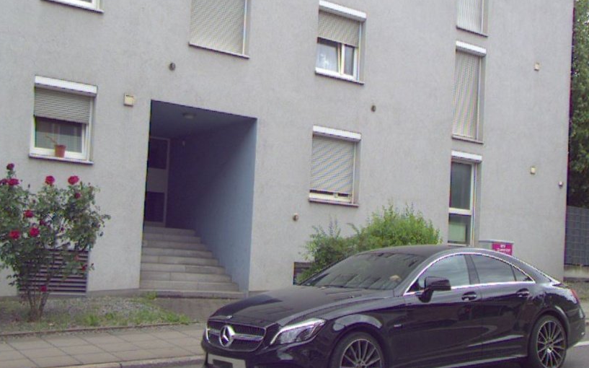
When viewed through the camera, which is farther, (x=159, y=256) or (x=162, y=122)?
(x=162, y=122)

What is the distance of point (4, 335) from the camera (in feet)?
29.2

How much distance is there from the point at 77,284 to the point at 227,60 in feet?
17.7

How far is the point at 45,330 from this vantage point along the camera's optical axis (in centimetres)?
940

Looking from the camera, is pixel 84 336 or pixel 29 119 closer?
pixel 84 336

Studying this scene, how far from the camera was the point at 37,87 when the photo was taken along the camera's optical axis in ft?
40.7

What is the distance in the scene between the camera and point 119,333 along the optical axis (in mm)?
9516

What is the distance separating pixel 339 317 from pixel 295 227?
8.92 m

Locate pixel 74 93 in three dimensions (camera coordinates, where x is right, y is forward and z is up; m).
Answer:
(-4.07, 12.82, 1.61)

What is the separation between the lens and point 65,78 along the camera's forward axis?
12.6 m

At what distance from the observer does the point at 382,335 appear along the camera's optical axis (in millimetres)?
6718

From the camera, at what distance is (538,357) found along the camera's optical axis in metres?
9.00

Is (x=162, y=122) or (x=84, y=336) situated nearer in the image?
(x=84, y=336)

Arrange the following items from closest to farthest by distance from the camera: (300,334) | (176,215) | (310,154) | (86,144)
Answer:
(300,334), (86,144), (310,154), (176,215)

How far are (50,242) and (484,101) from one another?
12934 mm

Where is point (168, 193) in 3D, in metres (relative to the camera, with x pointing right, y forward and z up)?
(-3.24, 17.91, -0.22)

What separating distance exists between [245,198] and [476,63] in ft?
26.6

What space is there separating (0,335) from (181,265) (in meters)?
6.38

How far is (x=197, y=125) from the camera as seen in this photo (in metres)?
17.0

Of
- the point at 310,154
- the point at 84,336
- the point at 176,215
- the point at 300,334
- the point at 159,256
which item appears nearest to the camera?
the point at 300,334

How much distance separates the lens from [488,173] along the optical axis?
19.5m

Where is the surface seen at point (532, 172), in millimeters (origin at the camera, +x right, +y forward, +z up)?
(6562, 20753, 298)

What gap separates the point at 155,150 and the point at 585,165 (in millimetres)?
12940
